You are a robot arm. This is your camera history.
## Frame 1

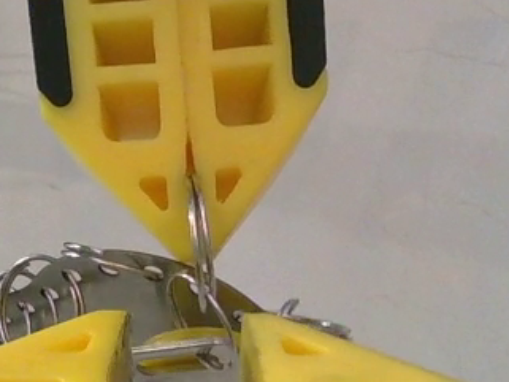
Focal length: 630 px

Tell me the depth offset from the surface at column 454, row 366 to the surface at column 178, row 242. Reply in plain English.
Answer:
Roughly -23.4cm.
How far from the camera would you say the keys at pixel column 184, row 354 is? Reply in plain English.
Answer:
It's roughly 11.4cm from the lens.
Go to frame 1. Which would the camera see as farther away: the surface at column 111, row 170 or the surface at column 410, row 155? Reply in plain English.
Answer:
The farther one is the surface at column 410, row 155.
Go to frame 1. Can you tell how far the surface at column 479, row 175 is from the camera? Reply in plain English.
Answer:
That's 45.4cm.
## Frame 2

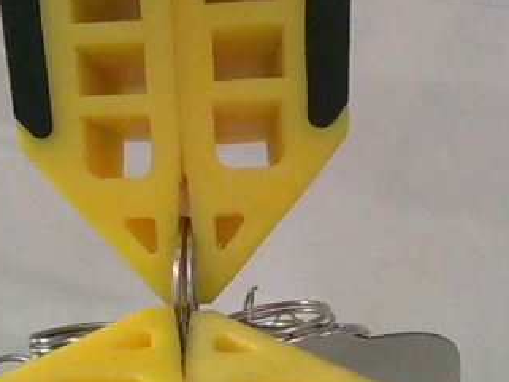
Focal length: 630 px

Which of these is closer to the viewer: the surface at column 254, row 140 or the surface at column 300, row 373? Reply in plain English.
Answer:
It's the surface at column 300, row 373.
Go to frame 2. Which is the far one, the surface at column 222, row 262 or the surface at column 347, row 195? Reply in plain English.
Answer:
the surface at column 347, row 195
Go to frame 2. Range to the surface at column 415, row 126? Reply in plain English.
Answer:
42.3cm or so.
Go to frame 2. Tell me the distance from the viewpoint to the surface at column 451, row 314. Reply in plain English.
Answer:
That's 33.6cm.
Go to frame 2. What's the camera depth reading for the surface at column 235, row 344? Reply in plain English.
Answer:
I'd say 8.4cm.
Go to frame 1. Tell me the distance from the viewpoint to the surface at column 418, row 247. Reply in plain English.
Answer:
Estimated at 39.7cm.
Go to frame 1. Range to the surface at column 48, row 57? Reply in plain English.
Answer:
10.2cm or so.
